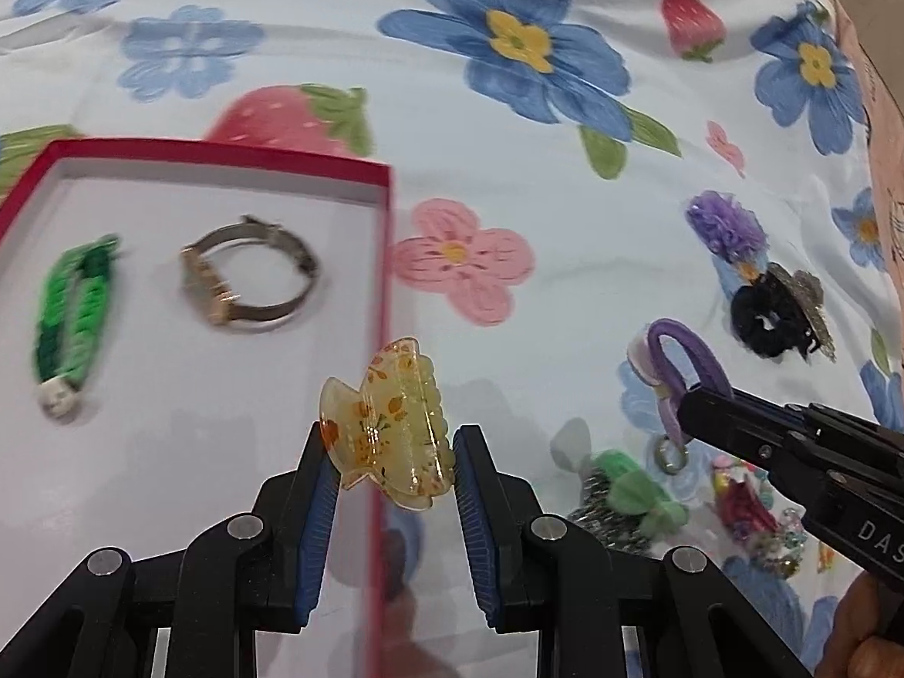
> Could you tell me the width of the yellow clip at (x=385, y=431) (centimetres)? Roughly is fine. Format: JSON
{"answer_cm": 3}
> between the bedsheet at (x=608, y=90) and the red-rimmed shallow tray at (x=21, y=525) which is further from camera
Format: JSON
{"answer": "bedsheet"}
